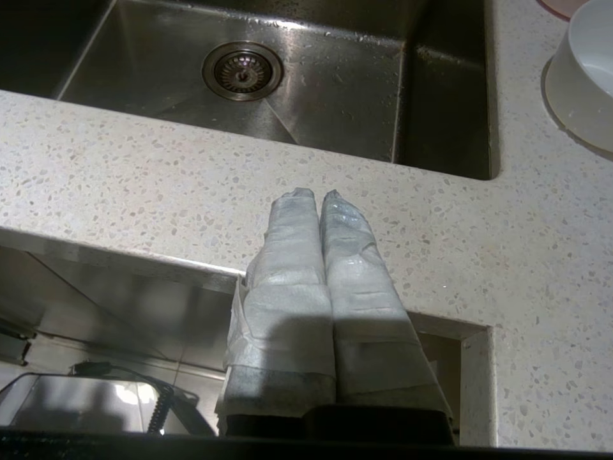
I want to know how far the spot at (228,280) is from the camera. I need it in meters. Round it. Looks like 0.24 m.
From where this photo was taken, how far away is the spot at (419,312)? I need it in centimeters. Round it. That's 24 cm.
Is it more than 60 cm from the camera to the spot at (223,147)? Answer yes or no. No.
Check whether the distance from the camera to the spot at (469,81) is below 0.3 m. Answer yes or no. No.
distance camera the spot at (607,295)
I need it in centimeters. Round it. That's 25 cm.
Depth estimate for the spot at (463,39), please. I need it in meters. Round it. Close to 0.41 m.
